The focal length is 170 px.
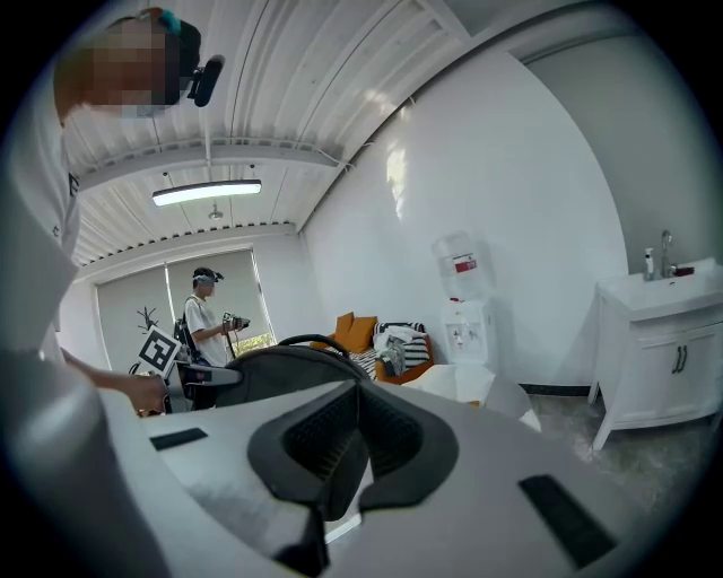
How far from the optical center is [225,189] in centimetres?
127.5

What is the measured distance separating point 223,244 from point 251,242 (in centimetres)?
53.1

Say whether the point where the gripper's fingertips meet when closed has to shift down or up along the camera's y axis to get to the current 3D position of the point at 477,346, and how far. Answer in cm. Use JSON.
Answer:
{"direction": "down", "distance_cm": 25.8}

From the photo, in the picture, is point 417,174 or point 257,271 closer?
point 417,174

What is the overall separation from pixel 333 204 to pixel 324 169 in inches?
22.20

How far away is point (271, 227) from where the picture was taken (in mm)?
3010

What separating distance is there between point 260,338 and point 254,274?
3.943 ft

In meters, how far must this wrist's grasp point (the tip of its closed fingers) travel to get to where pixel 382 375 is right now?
1.235

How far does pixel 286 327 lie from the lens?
9.847 ft

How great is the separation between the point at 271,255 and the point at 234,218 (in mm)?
965

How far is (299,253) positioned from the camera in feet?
10.954

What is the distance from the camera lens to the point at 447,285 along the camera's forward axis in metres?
1.079

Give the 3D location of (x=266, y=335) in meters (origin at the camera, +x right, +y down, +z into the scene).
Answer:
(-1.769, 0.721, 2.906)

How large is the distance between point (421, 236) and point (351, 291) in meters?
1.314

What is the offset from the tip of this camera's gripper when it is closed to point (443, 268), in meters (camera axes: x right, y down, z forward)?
(0.559, -0.248, 0.963)

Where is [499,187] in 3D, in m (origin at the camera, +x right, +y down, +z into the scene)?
(0.916, -0.722, 0.827)

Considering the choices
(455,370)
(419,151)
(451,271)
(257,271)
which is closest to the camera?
(455,370)

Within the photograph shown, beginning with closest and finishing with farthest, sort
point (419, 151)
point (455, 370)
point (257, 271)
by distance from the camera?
point (455, 370) → point (419, 151) → point (257, 271)

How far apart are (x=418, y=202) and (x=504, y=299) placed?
104.3 centimetres

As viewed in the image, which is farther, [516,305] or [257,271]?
[257,271]

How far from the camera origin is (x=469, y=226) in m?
1.072

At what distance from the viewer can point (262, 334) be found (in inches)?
113.44

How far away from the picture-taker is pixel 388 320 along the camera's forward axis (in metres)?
1.993

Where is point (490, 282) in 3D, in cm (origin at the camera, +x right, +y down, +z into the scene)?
(92.5, -10.3, 104.5)

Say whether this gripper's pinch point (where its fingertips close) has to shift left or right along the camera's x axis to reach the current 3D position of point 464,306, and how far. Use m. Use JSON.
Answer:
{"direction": "right", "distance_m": 0.653}

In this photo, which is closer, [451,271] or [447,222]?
[451,271]

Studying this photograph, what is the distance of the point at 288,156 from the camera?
144.0cm
